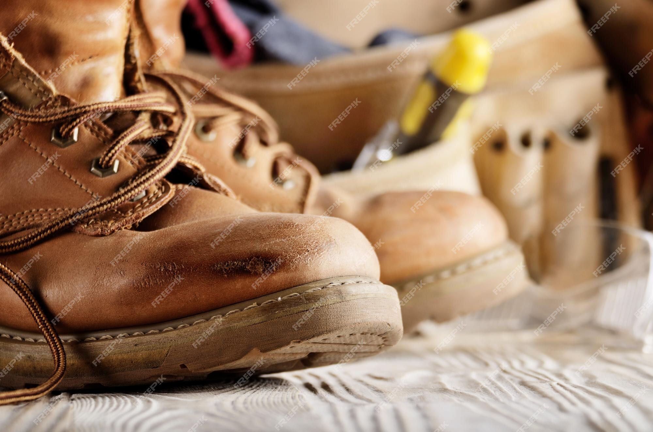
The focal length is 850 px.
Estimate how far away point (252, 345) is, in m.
0.32
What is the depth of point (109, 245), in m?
0.33
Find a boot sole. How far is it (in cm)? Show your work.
Position in the image: (464, 287)
Endpoints: (401, 309), (524, 262)
Size in pixels = √((524 − 401)² + (309 − 262)²) = 132 px
True size ≈ 6.5 cm
Distance from the camera = focal length × true size ÷ size in pixels = 850 × 6.5 ÷ 132 = 41.9 cm
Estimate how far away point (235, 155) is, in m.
0.41
